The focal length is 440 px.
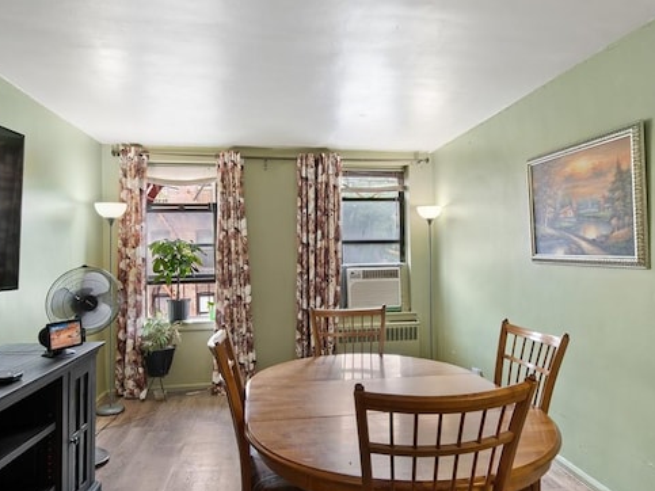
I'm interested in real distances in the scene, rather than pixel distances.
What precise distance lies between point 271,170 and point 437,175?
1691mm

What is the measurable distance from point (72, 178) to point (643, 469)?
13.6ft

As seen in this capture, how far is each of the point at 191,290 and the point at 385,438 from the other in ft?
11.2

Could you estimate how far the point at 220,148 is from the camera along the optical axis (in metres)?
4.36

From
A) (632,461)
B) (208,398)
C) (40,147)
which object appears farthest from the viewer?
(208,398)

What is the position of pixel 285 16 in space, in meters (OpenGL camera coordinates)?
(-0.18, 0.99, -1.93)

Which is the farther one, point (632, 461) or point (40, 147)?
point (40, 147)

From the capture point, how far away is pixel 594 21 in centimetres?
195

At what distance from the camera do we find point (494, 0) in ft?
5.86

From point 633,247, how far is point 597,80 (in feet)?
2.98

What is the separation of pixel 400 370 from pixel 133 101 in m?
2.45

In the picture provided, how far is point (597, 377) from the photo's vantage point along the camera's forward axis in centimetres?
233

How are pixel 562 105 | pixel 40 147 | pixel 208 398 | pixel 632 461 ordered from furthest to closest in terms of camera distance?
pixel 208 398
pixel 40 147
pixel 562 105
pixel 632 461

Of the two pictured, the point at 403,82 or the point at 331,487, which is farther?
the point at 403,82

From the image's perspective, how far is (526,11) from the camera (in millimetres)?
1863

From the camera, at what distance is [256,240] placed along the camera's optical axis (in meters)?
4.39

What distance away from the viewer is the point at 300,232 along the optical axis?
435cm

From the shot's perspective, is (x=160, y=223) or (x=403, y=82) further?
(x=160, y=223)

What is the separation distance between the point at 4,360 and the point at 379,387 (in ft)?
5.62

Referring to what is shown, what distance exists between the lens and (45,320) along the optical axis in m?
3.10

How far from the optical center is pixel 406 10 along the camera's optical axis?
1878 millimetres

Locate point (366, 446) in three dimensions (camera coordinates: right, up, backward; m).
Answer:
(0.09, -0.48, -1.05)

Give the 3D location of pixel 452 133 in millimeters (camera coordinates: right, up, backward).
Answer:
(1117, 998, -3900)
